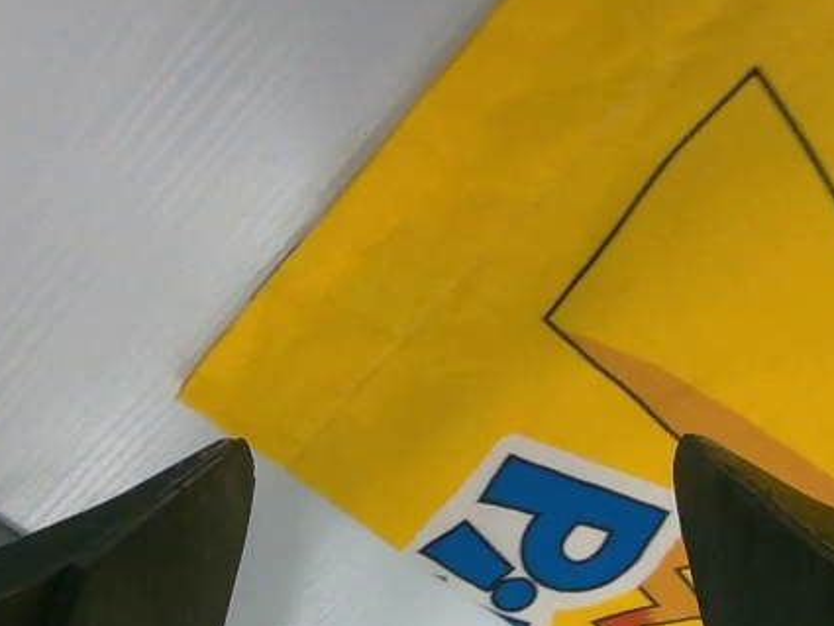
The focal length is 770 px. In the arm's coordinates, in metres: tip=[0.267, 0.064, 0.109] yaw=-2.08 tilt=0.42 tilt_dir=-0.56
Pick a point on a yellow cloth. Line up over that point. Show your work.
Yellow cloth: at (734, 187)
Going straight down, the gripper lands at: (457, 286)
Gap right in the picture: about 0.079 m
Gap up in the picture: about 0.029 m
Picture right, in the arm's axes = (cos(yaw), sin(yaw)) = (cos(-2.08), sin(-2.08)) = (-0.487, -0.873)
Picture up, in the arm's axes = (-sin(yaw), cos(yaw)) = (0.873, -0.487)
Move = gap right * picture right + gap up * picture up = 0.079 * (-0.487, -0.873) + 0.029 * (0.873, -0.487) = (-0.013, -0.083) m
Goal = tip + move = (0.267, 0.064) + (-0.013, -0.083) = (0.254, -0.019) m
Length of the move = sqrt((-0.013)^2 + (-0.083)^2) = 0.084 m
Lined up already (within 0.02 m)? 0.084 >= 0.02, so no
